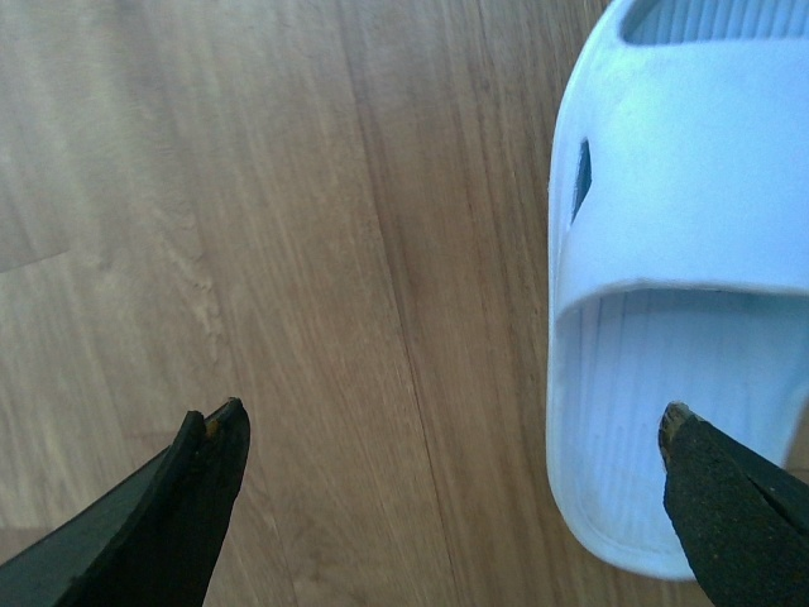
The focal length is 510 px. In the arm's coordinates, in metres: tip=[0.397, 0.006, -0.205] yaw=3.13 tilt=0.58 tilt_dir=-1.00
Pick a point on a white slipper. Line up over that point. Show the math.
White slipper: at (726, 321)
Spot straight below the gripper: (519, 346)
Gap right in the image ≈ 0.079 m
Gap up in the image ≈ 0.015 m
Image right, in the arm's axes = (cos(yaw), sin(yaw)) = (cos(3.13), sin(3.13)) = (-1.000, 0.012)
Image up, in the arm's axes = (-sin(yaw), cos(yaw)) = (-0.012, -1.000)
Move = gap right · image right + gap up · image up = 0.079 · (-1.000, 0.012) + 0.015 · (-0.012, -1.000) = (-0.079, -0.014) m
Target = tip + move = (0.397, 0.006) + (-0.079, -0.014) = (0.318, -0.008) m
Distance to move = √((-0.079)² + (-0.014)²) = 0.080 m
Lined up before moving (within 0.02 m)? 0.080 ≥ 0.02, so no
